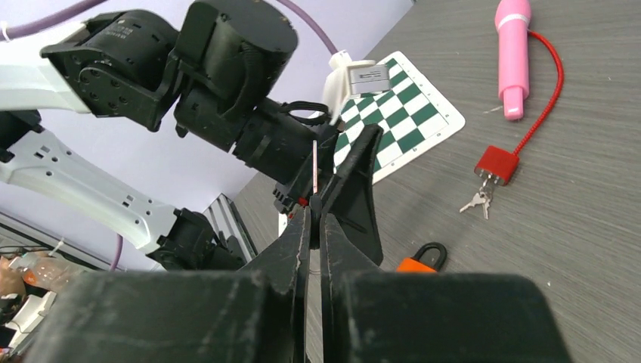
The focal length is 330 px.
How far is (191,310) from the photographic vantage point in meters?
0.032

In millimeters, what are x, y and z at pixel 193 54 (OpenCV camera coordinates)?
(-87, -86, 220)

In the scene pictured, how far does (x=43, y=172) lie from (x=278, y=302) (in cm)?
45.0

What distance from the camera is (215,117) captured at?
0.821 ft

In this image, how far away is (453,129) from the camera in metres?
0.437

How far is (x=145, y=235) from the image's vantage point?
433 millimetres

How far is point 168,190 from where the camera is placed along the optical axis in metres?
0.767

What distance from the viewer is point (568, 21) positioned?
428 mm

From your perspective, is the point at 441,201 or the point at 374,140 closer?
the point at 374,140

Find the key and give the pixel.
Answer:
[314, 162]

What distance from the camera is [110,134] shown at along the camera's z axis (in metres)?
0.676

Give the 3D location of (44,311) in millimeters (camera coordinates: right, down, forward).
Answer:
(-928, 430, 1083)

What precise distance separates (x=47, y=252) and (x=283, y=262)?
833 millimetres

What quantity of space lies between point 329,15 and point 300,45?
0.340 feet

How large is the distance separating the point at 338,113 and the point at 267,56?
94mm

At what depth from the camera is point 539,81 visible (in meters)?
0.396

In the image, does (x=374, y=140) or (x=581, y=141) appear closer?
(x=374, y=140)

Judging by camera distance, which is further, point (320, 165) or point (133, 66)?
point (320, 165)
